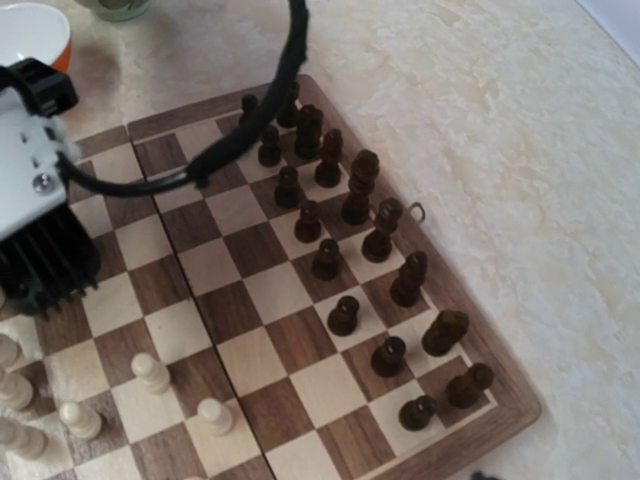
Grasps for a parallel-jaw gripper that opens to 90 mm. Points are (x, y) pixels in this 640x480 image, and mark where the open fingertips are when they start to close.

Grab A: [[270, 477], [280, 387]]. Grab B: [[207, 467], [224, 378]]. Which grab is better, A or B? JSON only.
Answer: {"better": "B", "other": "misses"}

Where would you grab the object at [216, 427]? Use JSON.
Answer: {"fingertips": [[184, 437], [252, 405]]}

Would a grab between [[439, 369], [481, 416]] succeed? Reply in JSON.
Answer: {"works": true}

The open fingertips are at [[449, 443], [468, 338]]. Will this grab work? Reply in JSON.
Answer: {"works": false, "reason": "blocked"}

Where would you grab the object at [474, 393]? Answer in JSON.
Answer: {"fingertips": [[433, 382], [495, 393]]}

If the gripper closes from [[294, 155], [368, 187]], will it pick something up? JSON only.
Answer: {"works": false, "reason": "blocked"}

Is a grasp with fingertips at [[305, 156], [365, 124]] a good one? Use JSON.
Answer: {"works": false, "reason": "blocked"}

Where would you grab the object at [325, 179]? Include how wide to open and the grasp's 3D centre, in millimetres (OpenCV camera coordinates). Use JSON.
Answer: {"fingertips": [[306, 175], [349, 162]], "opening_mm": 30, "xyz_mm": [8, -45, 319]}

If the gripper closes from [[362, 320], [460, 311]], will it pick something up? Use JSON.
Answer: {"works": false, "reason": "slips"}

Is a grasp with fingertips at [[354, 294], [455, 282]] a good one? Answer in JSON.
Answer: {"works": true}

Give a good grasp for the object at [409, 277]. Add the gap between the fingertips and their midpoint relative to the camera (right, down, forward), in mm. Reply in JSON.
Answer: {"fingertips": [[377, 272], [436, 303]], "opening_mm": 37, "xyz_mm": [50, 26, 278]}

